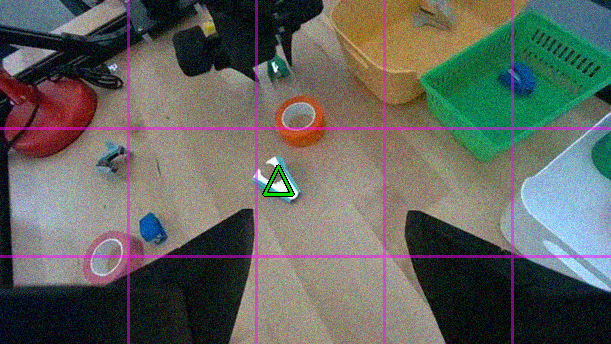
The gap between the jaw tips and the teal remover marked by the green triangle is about 11 inches.
